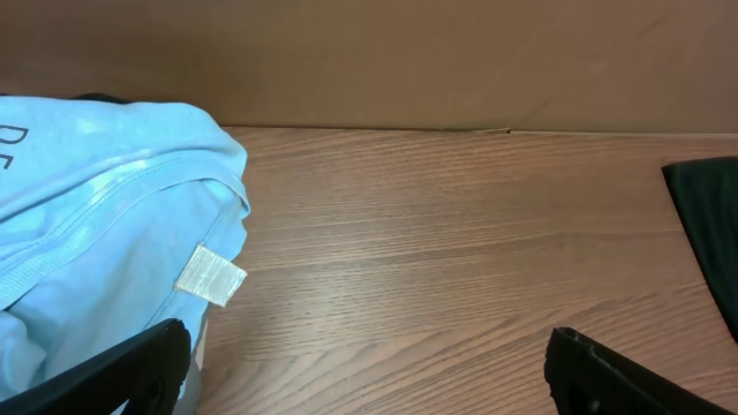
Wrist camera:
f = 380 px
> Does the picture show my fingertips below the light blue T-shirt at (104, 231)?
Yes
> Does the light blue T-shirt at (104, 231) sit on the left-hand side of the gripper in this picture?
Yes
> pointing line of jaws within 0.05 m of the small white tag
No
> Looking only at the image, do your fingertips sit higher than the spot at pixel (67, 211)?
No
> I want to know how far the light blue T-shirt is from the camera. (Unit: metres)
0.207 m
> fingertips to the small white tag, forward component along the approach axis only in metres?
0.118 m
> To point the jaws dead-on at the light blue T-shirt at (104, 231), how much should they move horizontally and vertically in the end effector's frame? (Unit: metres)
Left: 0.148 m, then down: 0.031 m
